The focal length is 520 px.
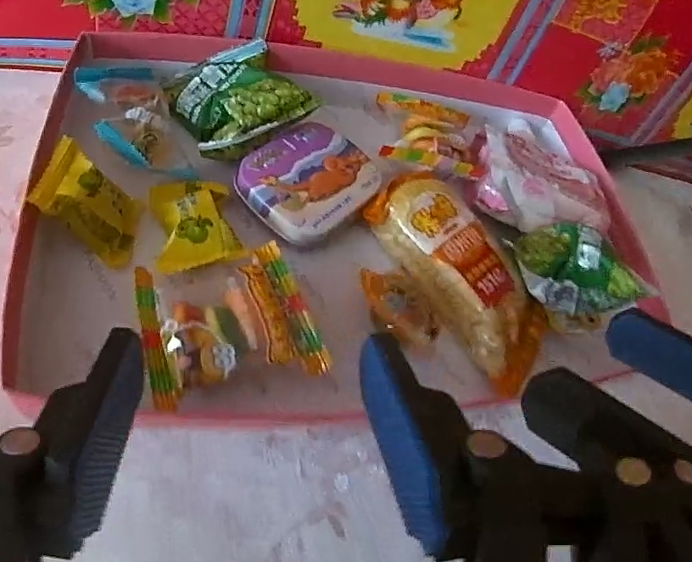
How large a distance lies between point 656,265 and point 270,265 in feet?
0.87

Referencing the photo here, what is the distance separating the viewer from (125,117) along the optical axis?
0.605 ft

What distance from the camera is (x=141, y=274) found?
0.17 meters

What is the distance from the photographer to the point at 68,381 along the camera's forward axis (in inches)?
6.06

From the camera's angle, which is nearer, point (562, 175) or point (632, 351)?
point (632, 351)

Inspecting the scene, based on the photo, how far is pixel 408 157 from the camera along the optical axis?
9.36 inches

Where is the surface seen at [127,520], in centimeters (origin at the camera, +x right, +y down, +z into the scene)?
(-6.4, 7.8, 14.1)

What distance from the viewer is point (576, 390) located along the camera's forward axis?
119 millimetres

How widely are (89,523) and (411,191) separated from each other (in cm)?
18.2

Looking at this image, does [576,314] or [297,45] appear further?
[297,45]

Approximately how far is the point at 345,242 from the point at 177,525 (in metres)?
0.13

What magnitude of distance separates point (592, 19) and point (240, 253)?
0.763ft

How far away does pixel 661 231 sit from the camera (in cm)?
32.8

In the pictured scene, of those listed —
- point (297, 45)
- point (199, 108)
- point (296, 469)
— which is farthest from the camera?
point (297, 45)

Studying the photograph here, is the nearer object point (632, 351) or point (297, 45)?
point (632, 351)

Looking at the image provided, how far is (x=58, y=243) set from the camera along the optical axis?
6.85 inches

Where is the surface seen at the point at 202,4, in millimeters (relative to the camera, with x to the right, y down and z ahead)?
(-63, -127, 208)

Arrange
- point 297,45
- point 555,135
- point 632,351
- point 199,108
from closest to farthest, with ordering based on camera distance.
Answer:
point 632,351, point 199,108, point 297,45, point 555,135

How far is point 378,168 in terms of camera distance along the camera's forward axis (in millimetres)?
238

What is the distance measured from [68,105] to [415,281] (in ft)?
0.54

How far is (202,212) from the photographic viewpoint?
181 mm

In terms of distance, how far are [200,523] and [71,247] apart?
0.11 meters

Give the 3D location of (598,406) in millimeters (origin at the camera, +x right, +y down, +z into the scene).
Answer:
(62, 31, 113)
